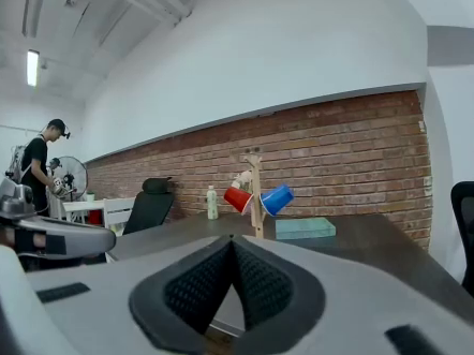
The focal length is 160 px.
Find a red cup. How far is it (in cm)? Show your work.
Pixel: (237, 197)
Opposite edges: (227, 190), (249, 206)
Size in pixels = √((249 - 227)² + (206 - 190)²) = 27 px
True size ≈ 8.0 cm
Distance from the camera = focal length × true size / size in pixels = 160 × 8.0 / 27 = 47.4 cm
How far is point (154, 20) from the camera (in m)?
1.72
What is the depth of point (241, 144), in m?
1.15
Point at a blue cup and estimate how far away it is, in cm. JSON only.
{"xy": [278, 197], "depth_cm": 41.2}
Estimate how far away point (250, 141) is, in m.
1.12
